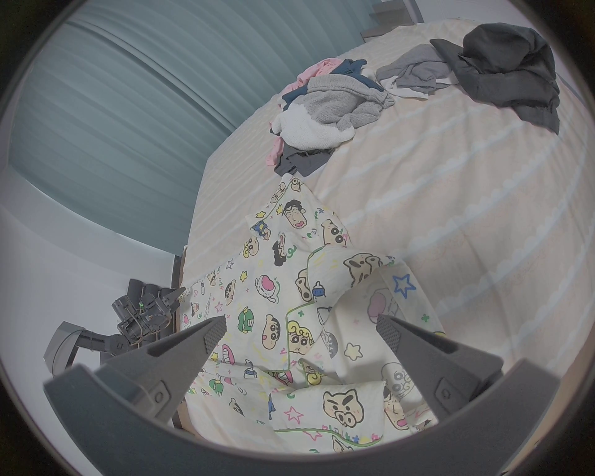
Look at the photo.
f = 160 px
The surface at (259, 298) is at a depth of 25.4 centimetres.
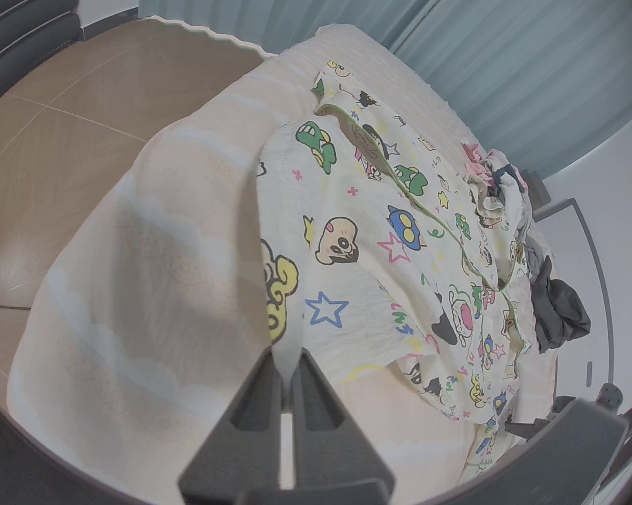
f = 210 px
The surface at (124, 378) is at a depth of 7.0 centimetres.
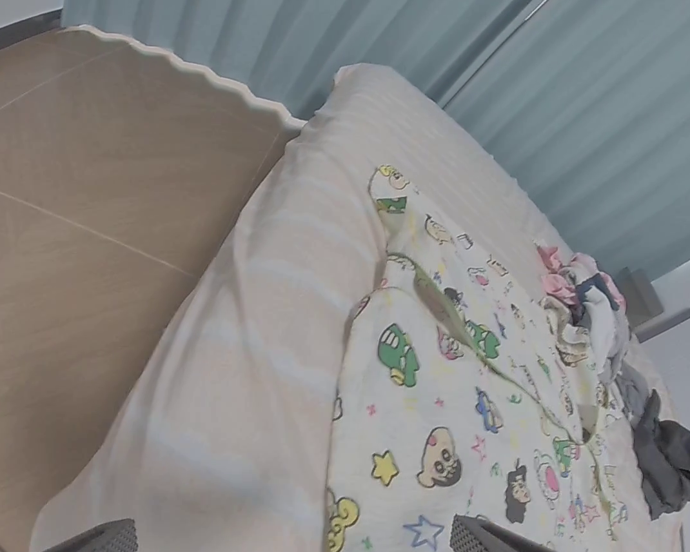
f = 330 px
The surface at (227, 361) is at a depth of 18.9 centimetres.
